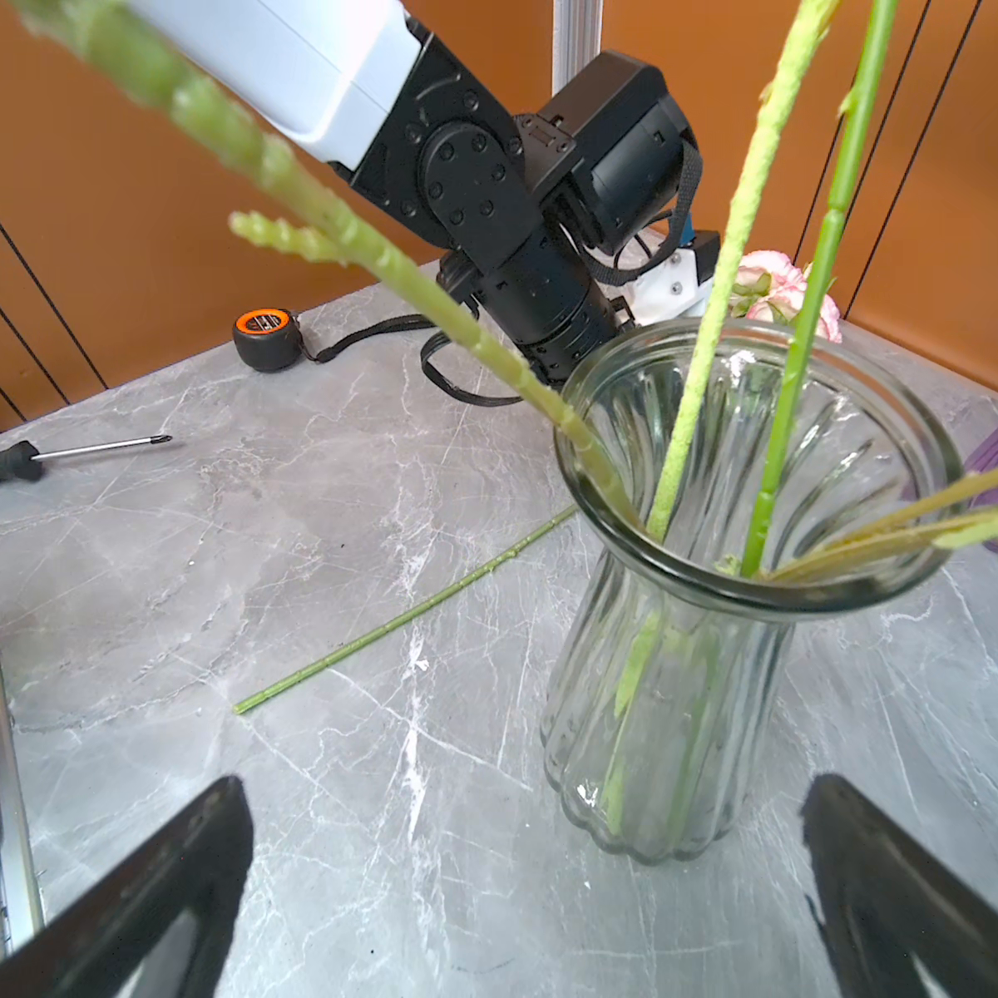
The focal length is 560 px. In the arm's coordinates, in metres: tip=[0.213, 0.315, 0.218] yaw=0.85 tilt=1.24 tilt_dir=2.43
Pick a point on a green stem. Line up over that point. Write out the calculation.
Green stem: pixel (404, 618)
Where the gripper would land: (533, 962)
Offset right in the picture: about -0.078 m
Offset up in the picture: about 0.160 m
Picture right, in the arm's axes = (cos(yaw), sin(yaw)) = (cos(0.85), sin(0.85)) = (0.660, 0.751)
Picture up, in the arm's axes = (-sin(yaw), cos(yaw)) = (-0.751, 0.660)
Move = offset right * picture right + offset up * picture up = -0.078 * (0.660, 0.751) + 0.160 * (-0.751, 0.660) = (-0.172, 0.047) m
Goal = tip + move = (0.213, 0.315) + (-0.172, 0.047) = (0.041, 0.362) m
Length of the move = sqrt((-0.172)^2 + 0.047^2) = 0.178 m
Lined up before the move (within 0.02 m)? 0.178 >= 0.02, so no
